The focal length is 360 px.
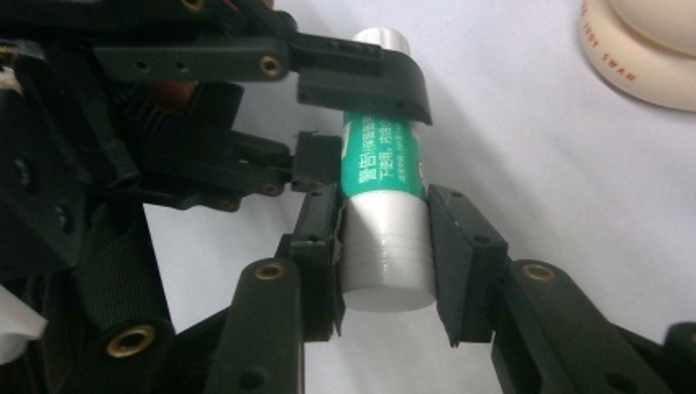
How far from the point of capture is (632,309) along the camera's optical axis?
0.15 metres

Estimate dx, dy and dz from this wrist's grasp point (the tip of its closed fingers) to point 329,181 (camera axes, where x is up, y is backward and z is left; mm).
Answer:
(12, -16, 15)

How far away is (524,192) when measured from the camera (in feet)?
0.57

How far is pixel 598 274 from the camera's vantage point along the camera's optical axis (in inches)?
6.08

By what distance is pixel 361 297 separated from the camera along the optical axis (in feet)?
0.26

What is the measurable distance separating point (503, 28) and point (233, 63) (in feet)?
0.60

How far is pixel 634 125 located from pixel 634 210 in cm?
4.4

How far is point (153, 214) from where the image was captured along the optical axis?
24.3 centimetres

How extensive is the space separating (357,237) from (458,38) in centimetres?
18.7

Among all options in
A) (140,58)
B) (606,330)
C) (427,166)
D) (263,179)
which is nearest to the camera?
(606,330)

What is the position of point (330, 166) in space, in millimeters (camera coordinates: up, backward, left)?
(11, -130, 6)

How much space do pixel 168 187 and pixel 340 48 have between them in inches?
3.19

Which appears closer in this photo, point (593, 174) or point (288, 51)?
point (288, 51)

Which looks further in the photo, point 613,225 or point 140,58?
point 613,225

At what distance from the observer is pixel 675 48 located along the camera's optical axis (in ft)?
0.45

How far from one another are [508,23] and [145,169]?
0.688ft

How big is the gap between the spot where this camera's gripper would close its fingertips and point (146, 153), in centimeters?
8.0

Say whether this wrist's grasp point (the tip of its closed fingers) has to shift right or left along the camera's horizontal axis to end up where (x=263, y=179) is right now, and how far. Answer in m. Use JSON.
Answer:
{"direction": "left", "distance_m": 0.040}

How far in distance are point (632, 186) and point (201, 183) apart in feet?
0.62

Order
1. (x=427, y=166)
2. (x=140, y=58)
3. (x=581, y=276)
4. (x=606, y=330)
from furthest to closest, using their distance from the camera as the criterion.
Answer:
(x=427, y=166) → (x=581, y=276) → (x=140, y=58) → (x=606, y=330)

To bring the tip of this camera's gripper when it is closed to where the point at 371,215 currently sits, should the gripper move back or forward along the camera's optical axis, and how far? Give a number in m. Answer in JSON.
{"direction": "back", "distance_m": 0.034}

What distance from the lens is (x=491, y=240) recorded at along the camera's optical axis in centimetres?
6.7

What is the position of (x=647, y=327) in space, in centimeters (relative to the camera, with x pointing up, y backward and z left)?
(-5.3, -14.3, -12.1)

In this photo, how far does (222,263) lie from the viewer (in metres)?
0.21

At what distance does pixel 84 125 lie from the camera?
0.10m

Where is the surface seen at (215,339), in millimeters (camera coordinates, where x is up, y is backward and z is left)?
(-25, -64, 24)

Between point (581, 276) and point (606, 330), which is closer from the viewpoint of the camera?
point (606, 330)
